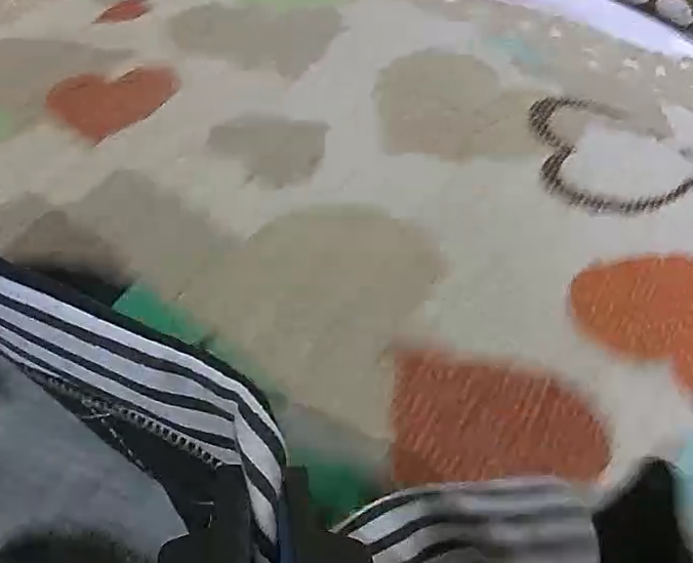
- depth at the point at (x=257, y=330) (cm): 26
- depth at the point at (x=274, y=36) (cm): 42
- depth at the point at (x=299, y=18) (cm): 44
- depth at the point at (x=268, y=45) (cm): 41
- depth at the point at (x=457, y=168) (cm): 34
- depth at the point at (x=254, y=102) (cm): 37
